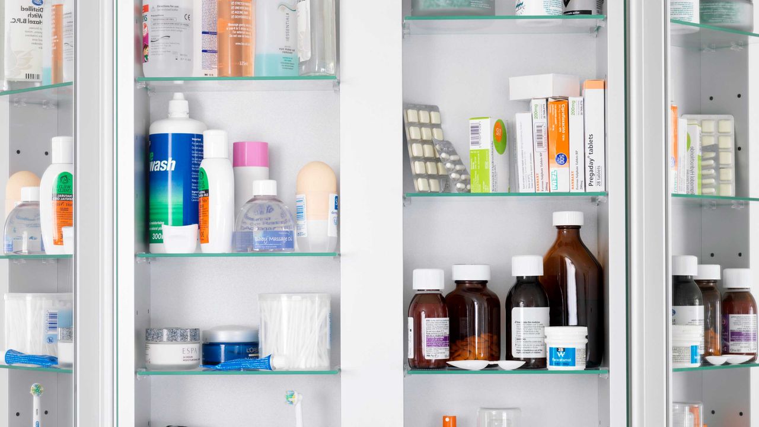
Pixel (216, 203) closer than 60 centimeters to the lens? No.
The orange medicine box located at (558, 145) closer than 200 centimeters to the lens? Yes.
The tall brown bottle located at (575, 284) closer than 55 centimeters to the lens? No.
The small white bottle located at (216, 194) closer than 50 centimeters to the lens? No.
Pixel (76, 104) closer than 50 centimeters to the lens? No.
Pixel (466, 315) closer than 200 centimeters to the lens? Yes.
